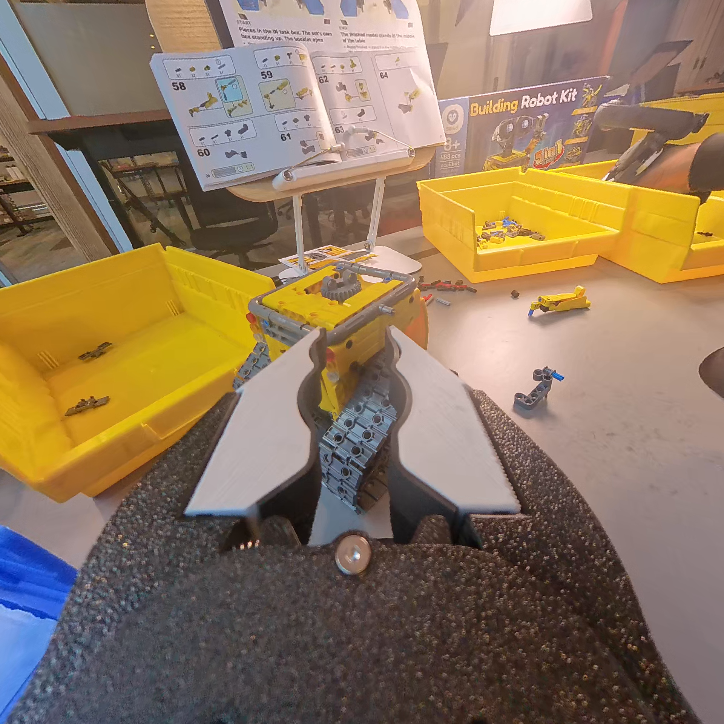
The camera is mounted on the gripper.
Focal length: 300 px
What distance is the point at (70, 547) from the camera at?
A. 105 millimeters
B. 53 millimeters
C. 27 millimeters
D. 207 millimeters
D
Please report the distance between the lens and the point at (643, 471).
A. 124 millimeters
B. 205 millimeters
B
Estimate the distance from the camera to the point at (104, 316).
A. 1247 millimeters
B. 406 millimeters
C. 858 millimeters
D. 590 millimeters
B
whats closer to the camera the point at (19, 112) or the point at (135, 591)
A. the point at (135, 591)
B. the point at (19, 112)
A
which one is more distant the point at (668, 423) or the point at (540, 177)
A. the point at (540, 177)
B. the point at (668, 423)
A
